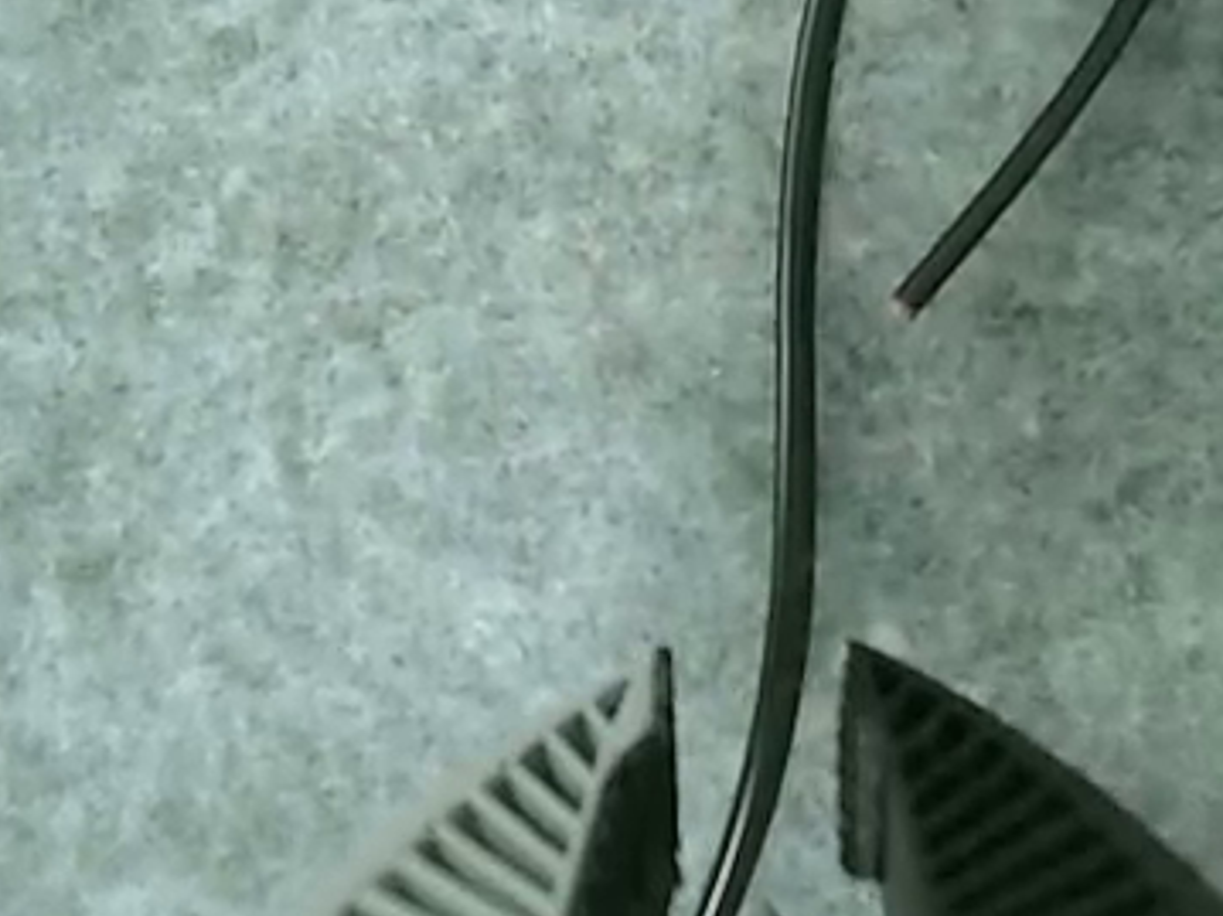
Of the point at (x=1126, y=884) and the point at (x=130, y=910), the point at (x=1126, y=884) is higher.
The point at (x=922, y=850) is 4.4 cm above the table.
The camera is 15.2 cm above the table.
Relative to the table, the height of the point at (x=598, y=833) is 4.9 cm.
